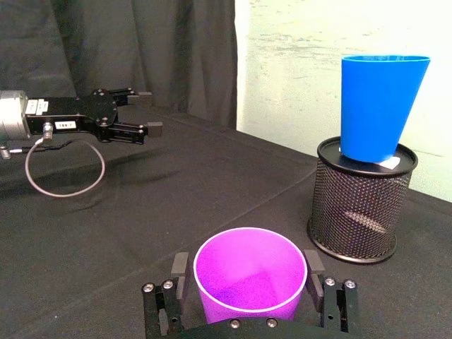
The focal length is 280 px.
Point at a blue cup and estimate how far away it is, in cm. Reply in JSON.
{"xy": [380, 84], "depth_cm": 20.1}
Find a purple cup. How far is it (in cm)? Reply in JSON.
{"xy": [250, 270], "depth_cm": 17.3}
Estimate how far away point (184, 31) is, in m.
0.830
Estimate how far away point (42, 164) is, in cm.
47.6
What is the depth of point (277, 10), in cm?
79.4
